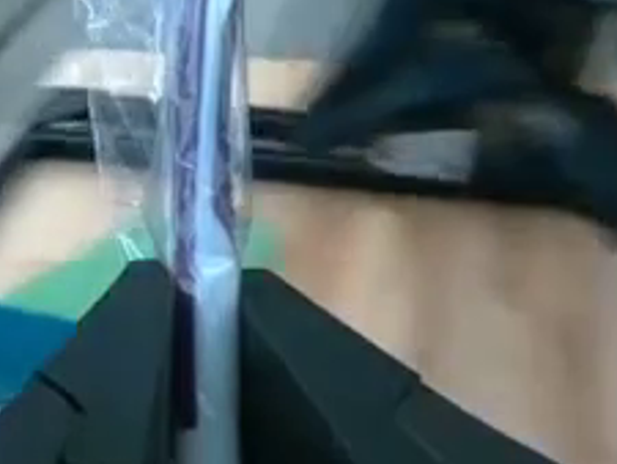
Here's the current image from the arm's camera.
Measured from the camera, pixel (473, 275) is 59 cm away.
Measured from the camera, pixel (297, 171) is 67 cm away.
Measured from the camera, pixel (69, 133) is 70 cm away.
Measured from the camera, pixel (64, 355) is 8 cm away.
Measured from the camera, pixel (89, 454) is 6 cm away.
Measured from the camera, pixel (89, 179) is 68 cm away.
